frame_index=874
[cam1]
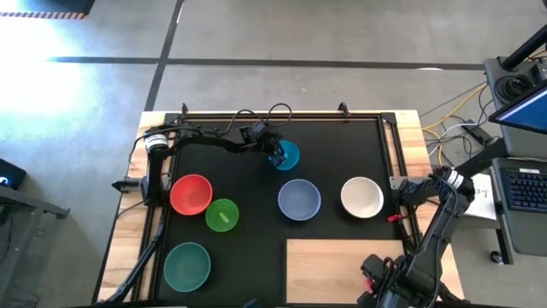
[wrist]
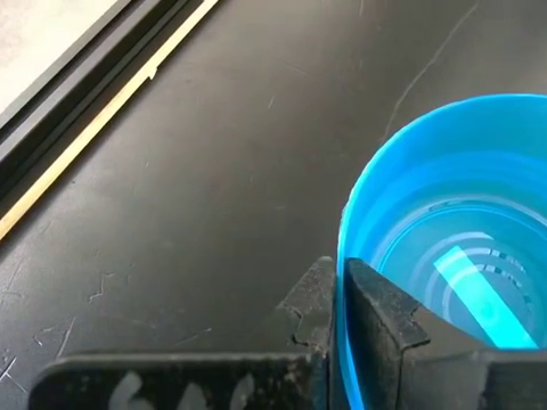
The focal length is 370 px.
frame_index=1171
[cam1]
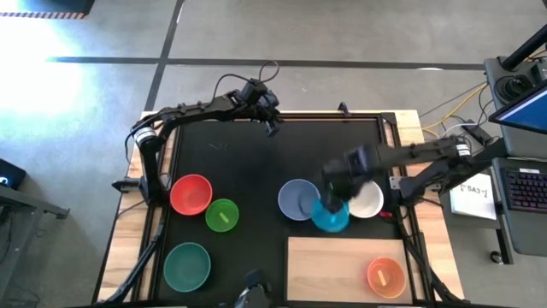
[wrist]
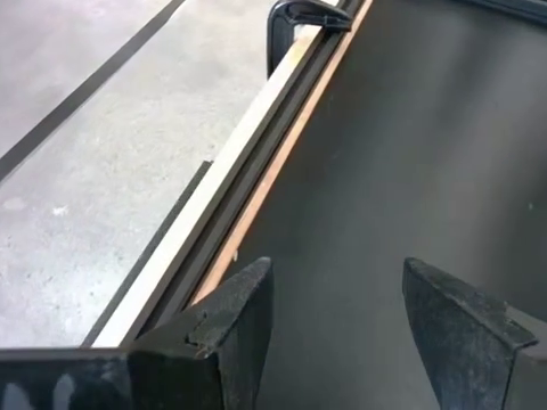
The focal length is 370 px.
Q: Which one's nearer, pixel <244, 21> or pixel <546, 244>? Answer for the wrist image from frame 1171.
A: pixel <546, 244>
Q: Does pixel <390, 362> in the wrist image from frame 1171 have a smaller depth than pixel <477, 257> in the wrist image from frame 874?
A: no
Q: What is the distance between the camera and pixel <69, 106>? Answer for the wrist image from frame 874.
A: approx. 17.8 centimeters
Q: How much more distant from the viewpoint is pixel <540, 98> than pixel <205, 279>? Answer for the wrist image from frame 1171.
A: approx. 7.4 centimeters
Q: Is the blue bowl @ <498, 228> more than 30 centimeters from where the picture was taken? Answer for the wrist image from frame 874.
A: no
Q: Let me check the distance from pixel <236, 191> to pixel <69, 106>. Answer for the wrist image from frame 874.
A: approx. 8.9 centimeters
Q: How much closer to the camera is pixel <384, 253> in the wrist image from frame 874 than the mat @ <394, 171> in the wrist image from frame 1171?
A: 16.4 centimeters
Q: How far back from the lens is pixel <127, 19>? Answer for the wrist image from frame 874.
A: approx. 18.7 centimeters
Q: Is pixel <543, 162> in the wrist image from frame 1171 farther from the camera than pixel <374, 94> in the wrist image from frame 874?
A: yes
